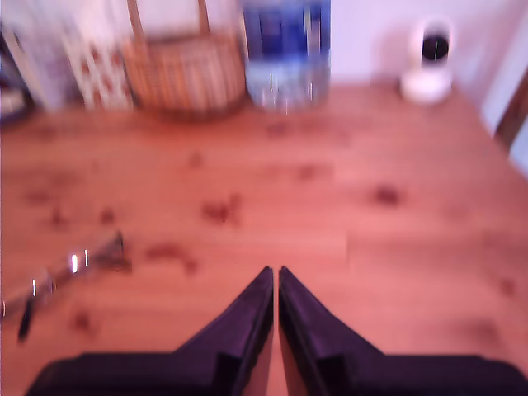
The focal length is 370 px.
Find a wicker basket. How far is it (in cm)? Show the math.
Location: (190, 74)
Edge pixels: (124, 58), (241, 58)
Size in the image = 241 − 124 = 117 px
True size ≈ 19.4 cm
Depth = focal length × true size / size in the image = 370 × 19.4 / 117 = 61.4 cm
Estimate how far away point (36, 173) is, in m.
0.549
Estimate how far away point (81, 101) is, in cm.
79.0
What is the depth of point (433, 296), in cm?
30.9
